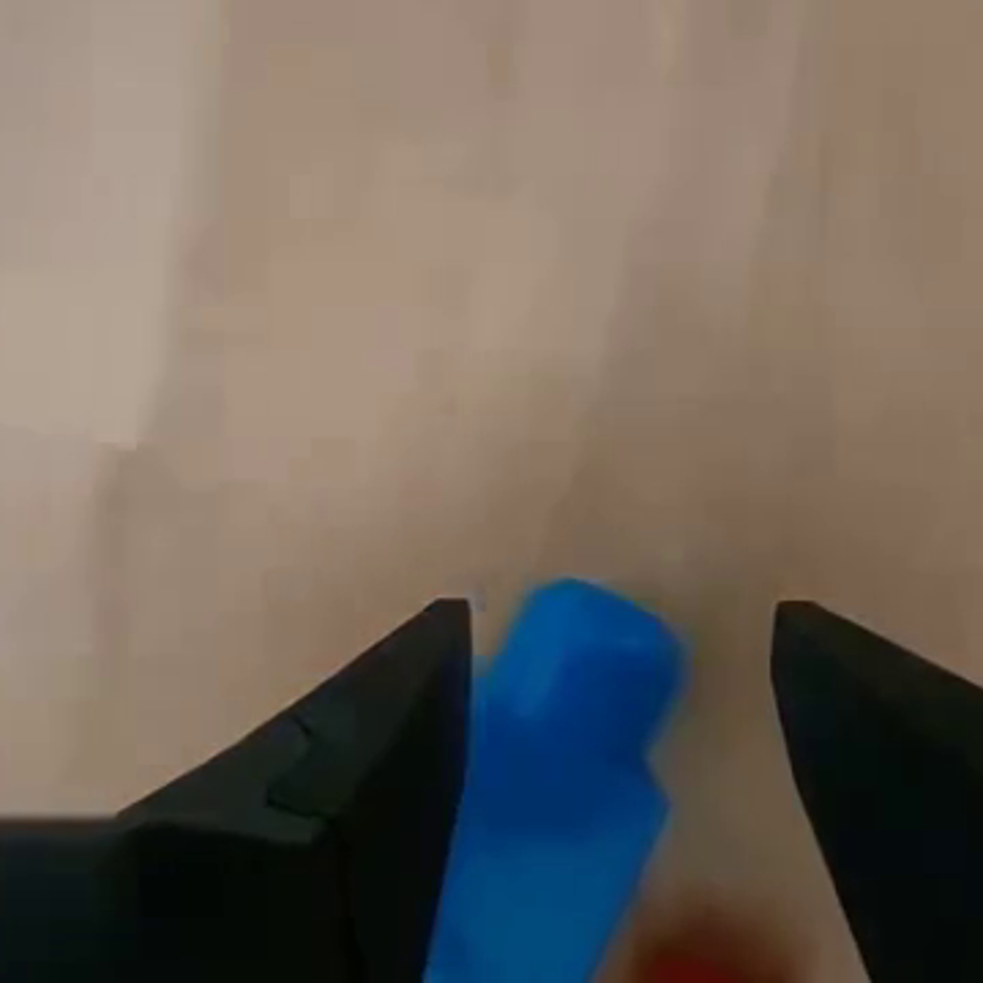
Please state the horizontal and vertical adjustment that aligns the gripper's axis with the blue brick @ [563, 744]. 0.6 cm left / 2.2 cm down.
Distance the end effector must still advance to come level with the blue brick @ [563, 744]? 1.3 cm forward.
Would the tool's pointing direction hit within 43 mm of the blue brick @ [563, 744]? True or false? true
